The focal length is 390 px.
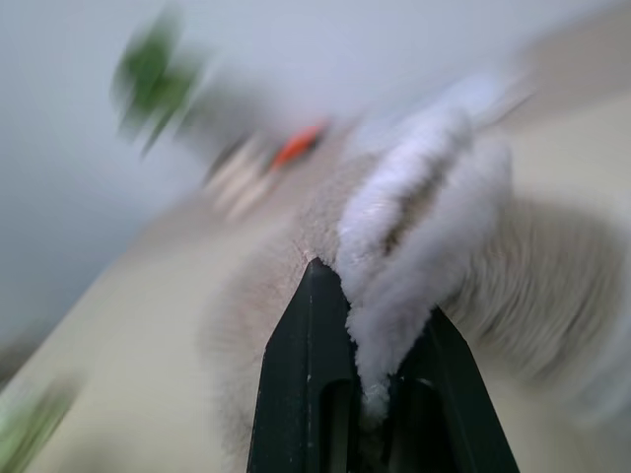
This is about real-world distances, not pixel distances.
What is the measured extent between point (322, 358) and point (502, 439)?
2.8cm

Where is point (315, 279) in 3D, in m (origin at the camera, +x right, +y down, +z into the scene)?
(0.001, 0.008, 0.071)

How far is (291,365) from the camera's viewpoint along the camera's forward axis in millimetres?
61

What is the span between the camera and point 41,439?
43.1 centimetres

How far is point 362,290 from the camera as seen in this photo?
0.07 m

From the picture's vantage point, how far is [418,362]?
0.06 meters

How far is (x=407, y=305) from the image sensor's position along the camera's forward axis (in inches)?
2.60

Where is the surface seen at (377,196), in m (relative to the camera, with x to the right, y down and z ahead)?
(0.013, -0.008, 0.075)

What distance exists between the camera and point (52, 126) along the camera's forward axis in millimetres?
826

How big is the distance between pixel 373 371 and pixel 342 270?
1.9cm

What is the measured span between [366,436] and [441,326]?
22 mm

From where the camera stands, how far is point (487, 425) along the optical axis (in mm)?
56

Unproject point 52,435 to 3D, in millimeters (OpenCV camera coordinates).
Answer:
(-298, 230, 445)

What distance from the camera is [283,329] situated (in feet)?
0.22

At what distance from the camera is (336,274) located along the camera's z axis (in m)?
0.07

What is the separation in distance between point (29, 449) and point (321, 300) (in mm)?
518
